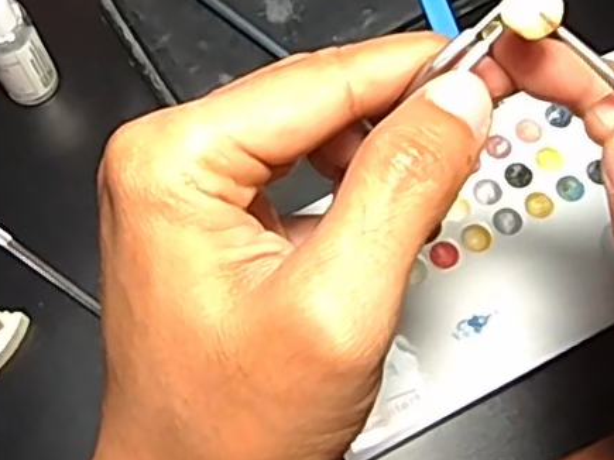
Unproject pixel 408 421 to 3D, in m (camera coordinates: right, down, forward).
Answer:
(0.036, 0.068, 0.291)

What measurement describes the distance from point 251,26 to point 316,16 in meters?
0.03

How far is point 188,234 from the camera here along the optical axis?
16.7 cm

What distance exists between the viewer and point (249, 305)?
0.523 ft

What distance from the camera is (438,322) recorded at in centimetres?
30.0

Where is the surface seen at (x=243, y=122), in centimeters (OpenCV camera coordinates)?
(-1.3, -2.3, 17.3)

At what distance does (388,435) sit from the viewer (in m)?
0.29

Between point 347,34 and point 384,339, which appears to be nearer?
point 384,339

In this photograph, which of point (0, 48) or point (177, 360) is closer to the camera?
point (177, 360)

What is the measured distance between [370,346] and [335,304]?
0.01 meters

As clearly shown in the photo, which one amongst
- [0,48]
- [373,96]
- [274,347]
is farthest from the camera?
[0,48]

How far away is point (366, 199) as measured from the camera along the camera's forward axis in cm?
15.8

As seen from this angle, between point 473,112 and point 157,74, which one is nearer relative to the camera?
point 473,112

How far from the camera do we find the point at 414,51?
0.18m

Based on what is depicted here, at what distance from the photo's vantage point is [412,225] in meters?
0.16

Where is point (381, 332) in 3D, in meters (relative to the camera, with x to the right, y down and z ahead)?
(0.014, 0.019, 0.155)

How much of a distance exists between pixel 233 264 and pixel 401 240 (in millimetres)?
35

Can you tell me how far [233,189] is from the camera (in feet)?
0.57

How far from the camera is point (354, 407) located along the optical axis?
0.16m

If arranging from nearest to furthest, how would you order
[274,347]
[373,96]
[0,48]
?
[274,347] → [373,96] → [0,48]

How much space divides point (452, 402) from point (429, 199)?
0.15 m
